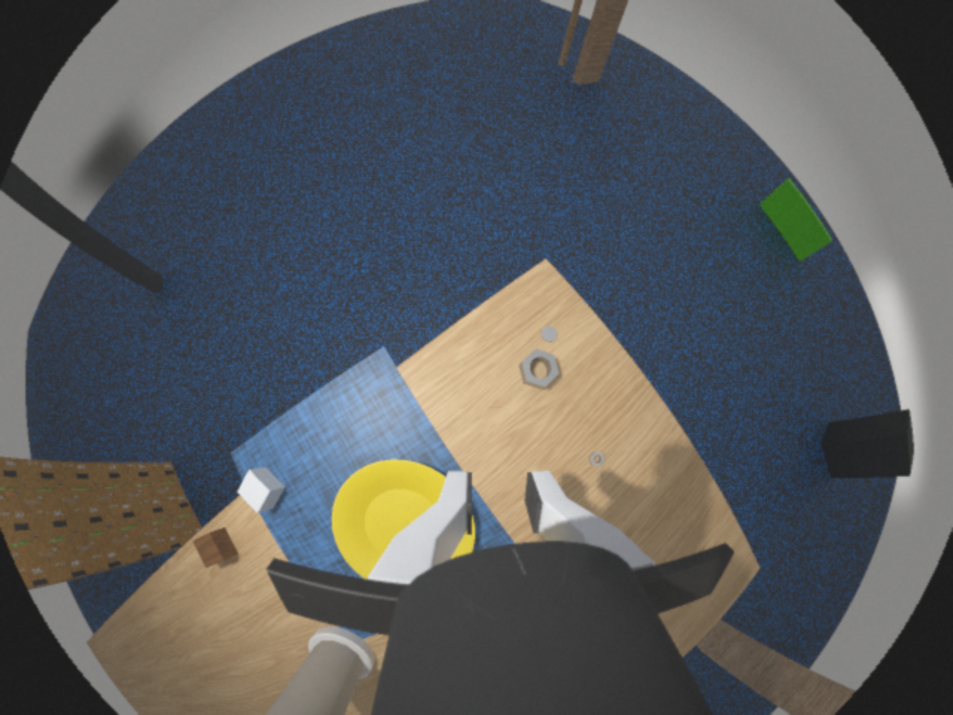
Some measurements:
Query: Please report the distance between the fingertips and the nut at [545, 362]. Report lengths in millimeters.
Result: 244
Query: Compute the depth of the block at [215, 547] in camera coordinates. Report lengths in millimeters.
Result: 254
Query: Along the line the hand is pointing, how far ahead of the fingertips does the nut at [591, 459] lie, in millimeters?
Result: 192
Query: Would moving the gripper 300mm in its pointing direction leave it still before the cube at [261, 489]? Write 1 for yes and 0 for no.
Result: 0
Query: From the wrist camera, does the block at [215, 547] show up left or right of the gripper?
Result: left
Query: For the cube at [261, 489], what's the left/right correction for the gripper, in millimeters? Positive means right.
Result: -253
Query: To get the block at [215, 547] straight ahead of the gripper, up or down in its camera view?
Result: down
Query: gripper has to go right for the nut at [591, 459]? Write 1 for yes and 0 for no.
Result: 1
